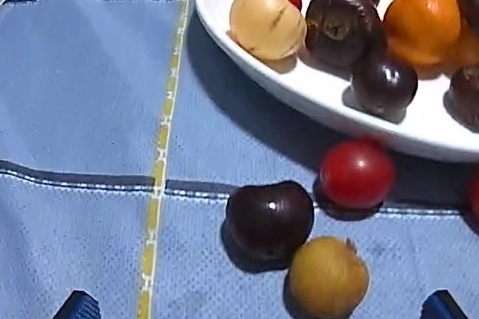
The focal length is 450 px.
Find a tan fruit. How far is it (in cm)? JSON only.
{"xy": [326, 279], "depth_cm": 14.7}
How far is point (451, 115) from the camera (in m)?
0.221
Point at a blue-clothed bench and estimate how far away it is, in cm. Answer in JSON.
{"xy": [91, 107], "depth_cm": 22.1}
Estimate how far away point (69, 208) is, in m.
0.184
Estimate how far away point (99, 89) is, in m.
0.230
